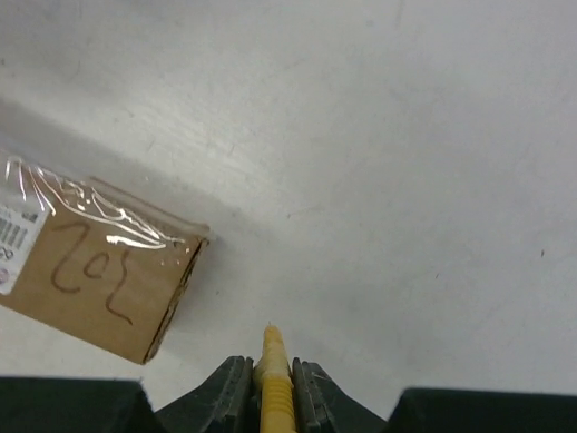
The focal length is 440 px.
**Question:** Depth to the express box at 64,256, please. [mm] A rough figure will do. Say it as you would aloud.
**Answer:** two hundred thirteen millimetres

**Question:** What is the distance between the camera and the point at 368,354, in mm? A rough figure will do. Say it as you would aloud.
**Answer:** three hundred seven millimetres

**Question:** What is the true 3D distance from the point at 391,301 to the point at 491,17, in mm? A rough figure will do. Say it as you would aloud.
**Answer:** two hundred six millimetres

